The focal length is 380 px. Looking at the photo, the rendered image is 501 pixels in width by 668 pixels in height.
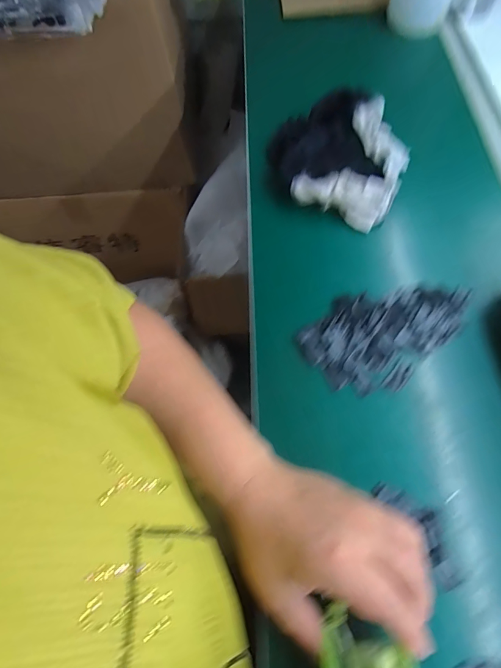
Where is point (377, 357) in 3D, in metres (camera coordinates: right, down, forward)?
(0.118, 0.021, 0.358)

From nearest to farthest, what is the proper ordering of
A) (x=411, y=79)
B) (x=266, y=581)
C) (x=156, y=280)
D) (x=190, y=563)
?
(x=190, y=563) → (x=266, y=581) → (x=411, y=79) → (x=156, y=280)

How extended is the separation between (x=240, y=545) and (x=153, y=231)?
0.917 meters

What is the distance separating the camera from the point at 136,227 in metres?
1.017

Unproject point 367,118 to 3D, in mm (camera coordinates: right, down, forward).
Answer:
(135, -250, 442)

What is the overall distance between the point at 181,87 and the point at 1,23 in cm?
30.4

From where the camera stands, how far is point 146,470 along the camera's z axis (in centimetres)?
21.0

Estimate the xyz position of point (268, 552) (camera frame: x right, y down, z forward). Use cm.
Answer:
(1.1, 13.9, 24.7)

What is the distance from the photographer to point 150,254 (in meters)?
1.091

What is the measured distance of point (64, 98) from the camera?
0.663 metres

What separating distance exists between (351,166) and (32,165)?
73.5 cm

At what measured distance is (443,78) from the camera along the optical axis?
63.5 cm

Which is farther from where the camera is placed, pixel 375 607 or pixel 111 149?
pixel 111 149

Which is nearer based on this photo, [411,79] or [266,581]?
[266,581]

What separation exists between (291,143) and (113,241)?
748 millimetres

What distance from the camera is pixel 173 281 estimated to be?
1150mm

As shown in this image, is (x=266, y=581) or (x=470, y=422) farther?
(x=470, y=422)

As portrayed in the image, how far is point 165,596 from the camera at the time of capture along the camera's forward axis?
0.193m

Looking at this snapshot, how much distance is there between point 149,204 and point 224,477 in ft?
2.742

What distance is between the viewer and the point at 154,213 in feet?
3.204

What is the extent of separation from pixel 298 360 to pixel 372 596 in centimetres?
19.2

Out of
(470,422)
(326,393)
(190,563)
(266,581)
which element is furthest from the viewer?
(470,422)

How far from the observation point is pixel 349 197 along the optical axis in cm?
41.6
